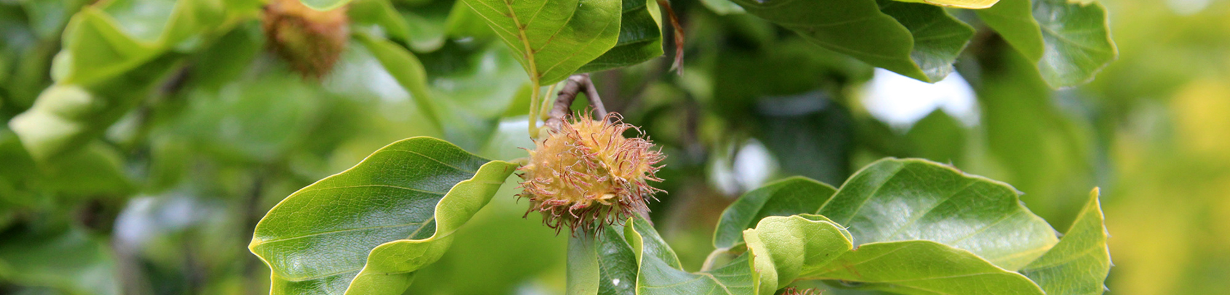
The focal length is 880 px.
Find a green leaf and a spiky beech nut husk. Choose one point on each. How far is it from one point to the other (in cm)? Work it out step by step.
Green leaf: pixel (938, 210), depth ≈ 15.4 cm
Spiky beech nut husk: pixel (589, 174), depth ≈ 14.4 cm
Difference in the image plane ≈ 6.1 cm
Depth difference = 15.4 − 14.4 = 1.0 cm
Straight-line distance = √(difference in the image plane² + depth difference²) = √(6.1² + 1.0²) = 6.2 cm
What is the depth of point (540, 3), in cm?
13.2
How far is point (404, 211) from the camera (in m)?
0.143
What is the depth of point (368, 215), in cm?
14.0
